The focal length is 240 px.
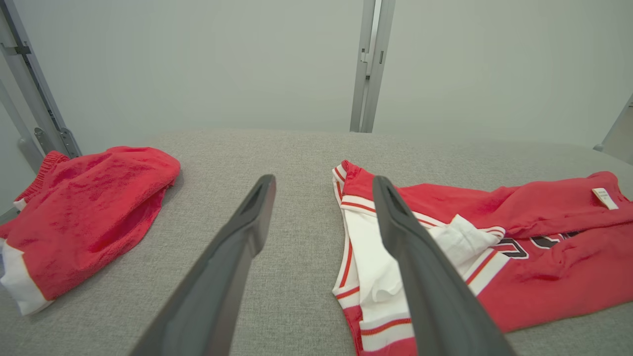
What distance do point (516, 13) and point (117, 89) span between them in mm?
1229

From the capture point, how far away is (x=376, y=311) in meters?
0.180

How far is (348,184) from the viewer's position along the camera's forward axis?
0.937ft

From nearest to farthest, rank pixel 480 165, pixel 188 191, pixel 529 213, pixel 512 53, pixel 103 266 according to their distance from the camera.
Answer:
1. pixel 103 266
2. pixel 529 213
3. pixel 188 191
4. pixel 480 165
5. pixel 512 53

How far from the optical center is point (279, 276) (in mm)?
220

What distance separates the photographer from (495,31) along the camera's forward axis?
68.3 cm

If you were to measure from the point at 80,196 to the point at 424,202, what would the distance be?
0.360m

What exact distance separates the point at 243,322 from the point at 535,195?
1.065ft

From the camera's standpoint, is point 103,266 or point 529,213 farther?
point 529,213

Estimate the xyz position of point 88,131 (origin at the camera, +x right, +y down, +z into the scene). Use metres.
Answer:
(-0.804, -0.136, 0.826)

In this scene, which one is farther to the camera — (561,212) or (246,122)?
(246,122)

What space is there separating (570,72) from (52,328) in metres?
1.269

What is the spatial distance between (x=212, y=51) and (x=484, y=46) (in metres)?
0.810

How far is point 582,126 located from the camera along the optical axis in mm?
847

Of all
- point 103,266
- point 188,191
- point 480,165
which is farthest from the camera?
point 480,165

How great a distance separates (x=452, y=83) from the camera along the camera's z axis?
761 mm

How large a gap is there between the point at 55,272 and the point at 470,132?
1.029 m

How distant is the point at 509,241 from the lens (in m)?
0.255

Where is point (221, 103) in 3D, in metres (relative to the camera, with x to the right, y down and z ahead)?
(-0.309, -0.219, 0.791)

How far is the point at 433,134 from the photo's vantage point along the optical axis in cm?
84.6

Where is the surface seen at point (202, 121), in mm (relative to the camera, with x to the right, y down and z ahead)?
(-387, -166, 820)

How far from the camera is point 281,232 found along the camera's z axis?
0.260 metres

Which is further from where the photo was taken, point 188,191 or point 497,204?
point 188,191
